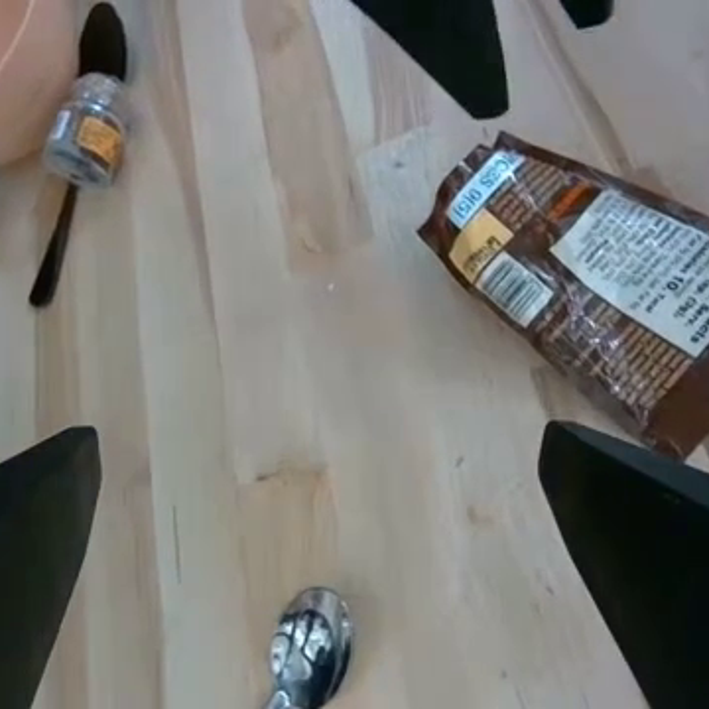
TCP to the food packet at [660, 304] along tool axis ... 11.8 cm
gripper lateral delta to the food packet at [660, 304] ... right: 12.4 cm
